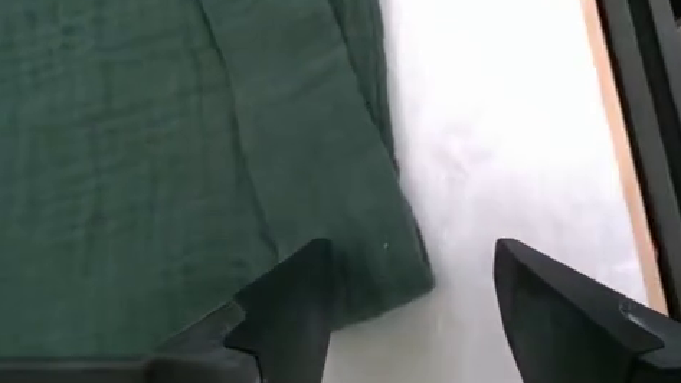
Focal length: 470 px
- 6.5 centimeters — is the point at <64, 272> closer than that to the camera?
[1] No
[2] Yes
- [1]
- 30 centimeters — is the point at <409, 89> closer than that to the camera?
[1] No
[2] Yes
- [2]
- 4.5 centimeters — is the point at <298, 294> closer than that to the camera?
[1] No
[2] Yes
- [1]
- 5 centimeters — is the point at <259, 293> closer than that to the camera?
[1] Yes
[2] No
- [2]
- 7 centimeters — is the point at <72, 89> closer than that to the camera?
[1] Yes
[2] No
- [2]
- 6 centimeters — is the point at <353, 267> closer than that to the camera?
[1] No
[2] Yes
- [1]
